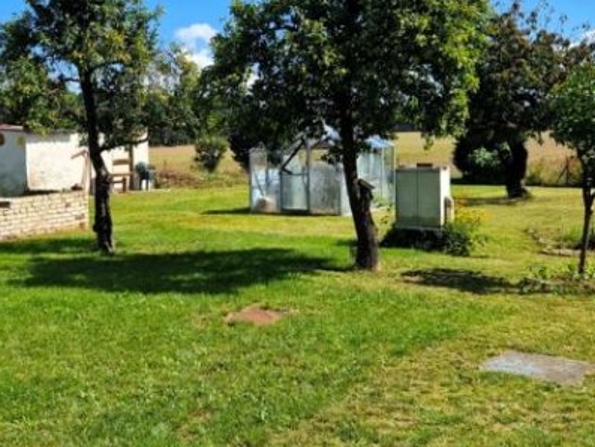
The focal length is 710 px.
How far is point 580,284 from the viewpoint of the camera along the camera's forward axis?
11.5 m

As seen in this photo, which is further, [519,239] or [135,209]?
[135,209]

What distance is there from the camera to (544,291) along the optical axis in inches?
434

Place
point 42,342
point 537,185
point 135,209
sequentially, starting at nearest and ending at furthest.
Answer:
point 42,342, point 135,209, point 537,185

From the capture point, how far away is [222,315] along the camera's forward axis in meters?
8.93

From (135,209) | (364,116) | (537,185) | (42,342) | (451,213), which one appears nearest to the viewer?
(42,342)

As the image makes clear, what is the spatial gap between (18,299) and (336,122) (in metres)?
5.76

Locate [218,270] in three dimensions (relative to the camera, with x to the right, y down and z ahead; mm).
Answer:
(-1367, 787, 12230)

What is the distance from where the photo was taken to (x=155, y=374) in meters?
6.58

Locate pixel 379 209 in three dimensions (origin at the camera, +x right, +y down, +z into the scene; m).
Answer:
(2.67, -0.51, 23.84)

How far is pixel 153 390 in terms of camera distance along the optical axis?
614 centimetres

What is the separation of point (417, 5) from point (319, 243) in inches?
260

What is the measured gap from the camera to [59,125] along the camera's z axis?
14109 mm

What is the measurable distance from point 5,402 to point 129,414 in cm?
110

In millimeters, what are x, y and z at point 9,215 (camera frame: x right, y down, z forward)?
(-6781, -190, 16364)

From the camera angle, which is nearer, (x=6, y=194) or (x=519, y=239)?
(x=519, y=239)

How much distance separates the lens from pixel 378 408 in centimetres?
592

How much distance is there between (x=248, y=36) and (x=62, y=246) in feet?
22.3

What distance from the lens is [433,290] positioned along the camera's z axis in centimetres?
1094

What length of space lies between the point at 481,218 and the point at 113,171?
19778mm

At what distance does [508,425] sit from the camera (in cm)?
562

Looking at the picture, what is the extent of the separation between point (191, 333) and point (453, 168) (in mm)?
34549

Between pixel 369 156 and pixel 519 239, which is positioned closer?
pixel 519 239
